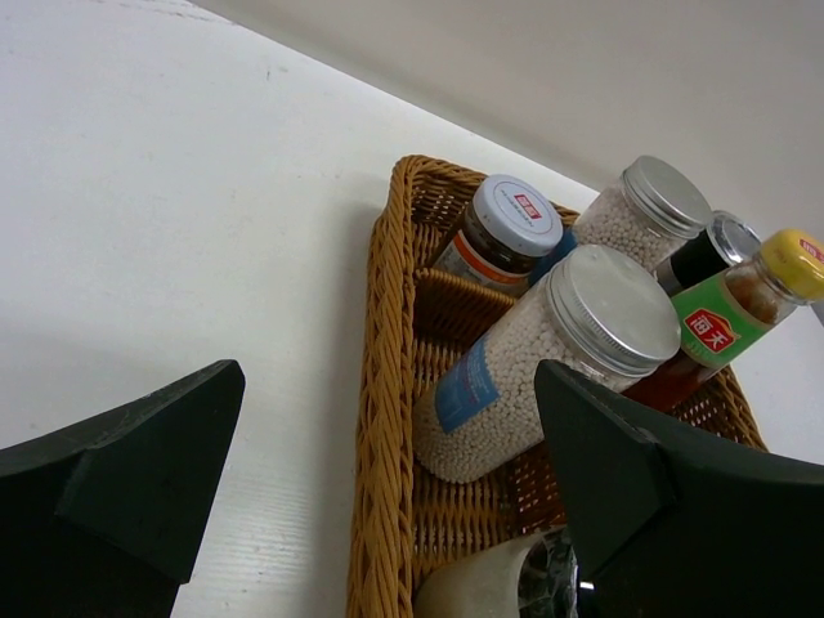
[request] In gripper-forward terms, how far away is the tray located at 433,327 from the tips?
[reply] 0.129 m
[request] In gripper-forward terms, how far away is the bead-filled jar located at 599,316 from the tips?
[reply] 0.037 m
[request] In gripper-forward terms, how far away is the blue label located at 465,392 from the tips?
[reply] 0.045 m
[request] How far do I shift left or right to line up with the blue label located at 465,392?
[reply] 0.035 m to the right
